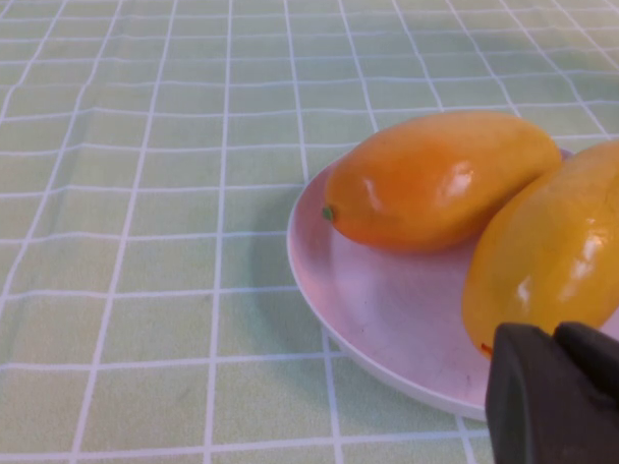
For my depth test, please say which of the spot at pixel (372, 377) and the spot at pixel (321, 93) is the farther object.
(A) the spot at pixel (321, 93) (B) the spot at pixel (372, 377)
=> A
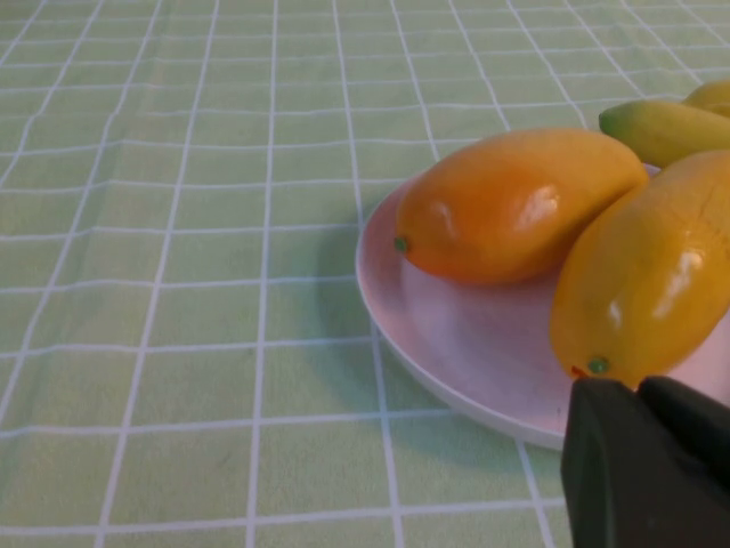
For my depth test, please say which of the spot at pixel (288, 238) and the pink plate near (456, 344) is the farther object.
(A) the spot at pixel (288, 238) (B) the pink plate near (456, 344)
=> A
